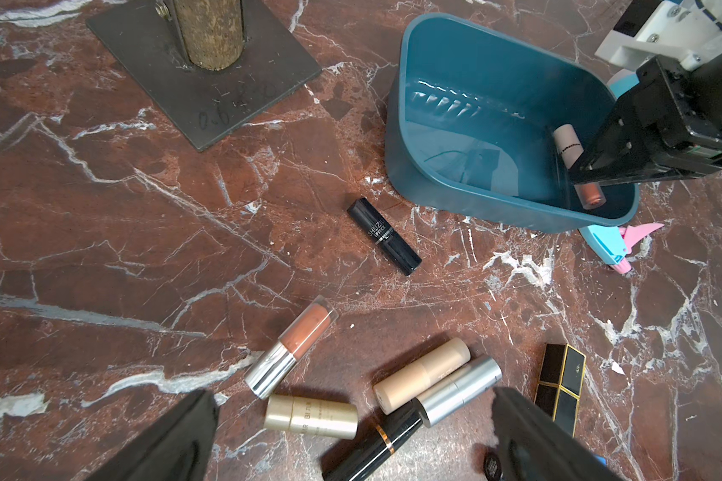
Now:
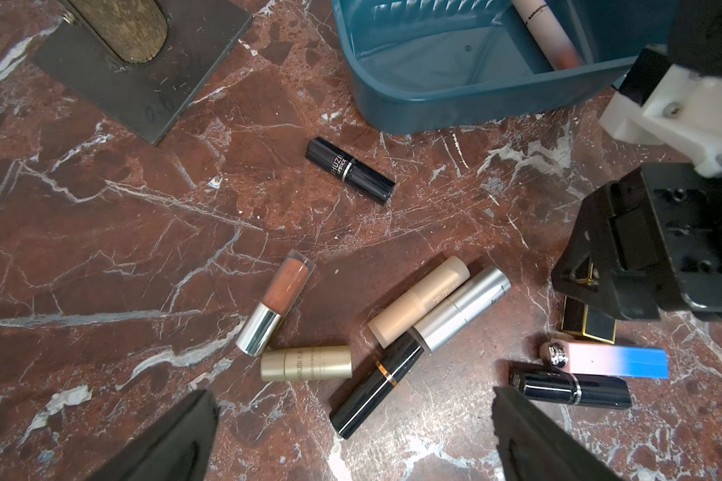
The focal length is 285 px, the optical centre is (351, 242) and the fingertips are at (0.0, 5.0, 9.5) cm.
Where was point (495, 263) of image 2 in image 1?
[486, 352]
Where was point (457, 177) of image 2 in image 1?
[467, 267]
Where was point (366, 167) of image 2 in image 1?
[400, 238]
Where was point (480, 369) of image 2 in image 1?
[462, 450]
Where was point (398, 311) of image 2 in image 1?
[405, 379]
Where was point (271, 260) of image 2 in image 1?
[291, 299]
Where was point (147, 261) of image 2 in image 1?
[160, 267]
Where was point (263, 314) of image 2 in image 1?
[280, 354]
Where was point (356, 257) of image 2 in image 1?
[372, 317]
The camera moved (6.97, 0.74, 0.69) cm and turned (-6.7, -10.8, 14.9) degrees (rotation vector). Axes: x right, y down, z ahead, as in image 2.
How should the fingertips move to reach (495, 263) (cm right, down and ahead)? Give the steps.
In image 1: (486, 352)
Lens distortion: small
With the camera's turn undone = (486, 352) rotated by (6.7, 10.8, -14.9) degrees = (576, 278)
Parallax in x = 576 - 495 = 81 px
Pixels from centre = 576 - 351 = 225 px
Depth = (focal length * move right - pixels from centre * move ahead) / parallax = (285 * 6.97 - 225 * 0.69) / 81 = (1986.45 - 155.25) / 81 = 1831.2 / 81 = 22.6 cm
Right of the camera = (x - centre x) * depth / focal length = (495 - 351) * 22.6 / 285 = 11.4 cm
Down from the camera = (y - centre y) * depth / focal length = (263 - 242) * 22.6 / 285 = 1.7 cm
From the fingertips = (right, down, depth) - fingertips = (11.4, 1.7, 22.6) - (0.0, 5.0, 9.5) = (11.4, -3.3, 13.1) cm
Between the fingers? no
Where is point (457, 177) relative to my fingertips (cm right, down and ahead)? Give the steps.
In image 1: (467, 267)
Lens distortion: small
With the camera's turn undone = (467, 267) rotated by (6.7, 10.8, -14.9) degrees = (534, 193)
Parallax in x = 534 - 457 = 77 px
Pixels from centre = 534 - 351 = 183 px
Depth = (focal length * move right - pixels from centre * move ahead) / parallax = (285 * 6.97 - 183 * 0.69) / 77 = (1986.45 - 126.27) / 77 = 1860.18 / 77 = 24.2 cm
Right of the camera ≈ 9.0 cm
Down from the camera ≈ -5.2 cm
From the fingertips = (right, down, depth) - fingertips = (9.0, -5.2, 24.2) - (0.0, 5.0, 9.5) = (9.0, -10.2, 14.7) cm
Between the fingers? no
